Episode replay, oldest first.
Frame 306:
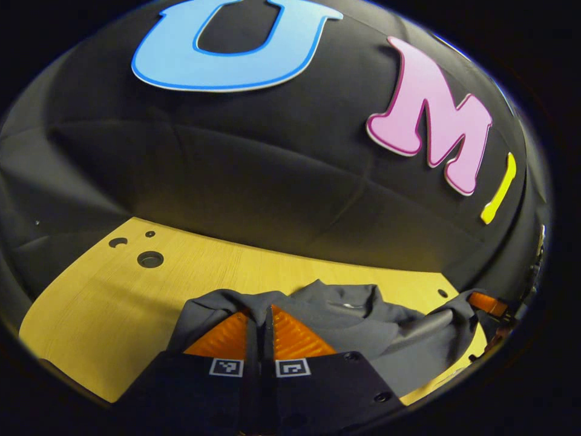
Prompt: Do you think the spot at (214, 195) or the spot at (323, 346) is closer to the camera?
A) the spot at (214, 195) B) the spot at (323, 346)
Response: B) the spot at (323, 346)

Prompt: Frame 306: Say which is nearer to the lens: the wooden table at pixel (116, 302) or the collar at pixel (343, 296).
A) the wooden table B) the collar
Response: A) the wooden table

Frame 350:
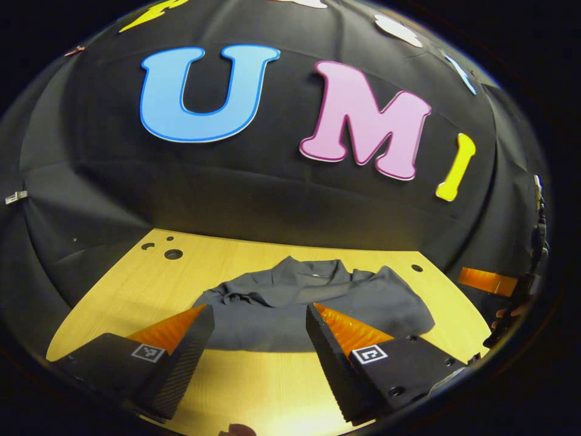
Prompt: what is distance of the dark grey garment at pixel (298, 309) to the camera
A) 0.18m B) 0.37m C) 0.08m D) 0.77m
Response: B) 0.37m

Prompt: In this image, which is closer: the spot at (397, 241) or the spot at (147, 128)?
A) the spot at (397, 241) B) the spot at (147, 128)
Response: B) the spot at (147, 128)

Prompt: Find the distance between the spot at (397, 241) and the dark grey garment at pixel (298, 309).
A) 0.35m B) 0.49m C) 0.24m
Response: B) 0.49m

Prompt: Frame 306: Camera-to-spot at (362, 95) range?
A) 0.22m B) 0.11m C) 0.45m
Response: A) 0.22m

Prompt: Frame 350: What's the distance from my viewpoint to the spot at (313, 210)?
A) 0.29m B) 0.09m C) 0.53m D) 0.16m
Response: C) 0.53m

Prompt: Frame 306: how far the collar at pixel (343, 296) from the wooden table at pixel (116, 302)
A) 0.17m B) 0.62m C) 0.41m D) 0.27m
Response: C) 0.41m

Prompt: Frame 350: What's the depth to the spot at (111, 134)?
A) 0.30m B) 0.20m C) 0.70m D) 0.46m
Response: A) 0.30m

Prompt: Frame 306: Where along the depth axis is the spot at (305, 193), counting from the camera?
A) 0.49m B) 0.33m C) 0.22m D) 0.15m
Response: B) 0.33m

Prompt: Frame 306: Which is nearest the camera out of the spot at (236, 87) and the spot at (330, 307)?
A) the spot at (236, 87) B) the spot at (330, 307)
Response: A) the spot at (236, 87)

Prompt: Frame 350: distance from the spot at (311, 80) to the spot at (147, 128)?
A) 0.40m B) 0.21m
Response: A) 0.40m

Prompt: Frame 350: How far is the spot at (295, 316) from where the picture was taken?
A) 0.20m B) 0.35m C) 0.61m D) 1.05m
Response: B) 0.35m

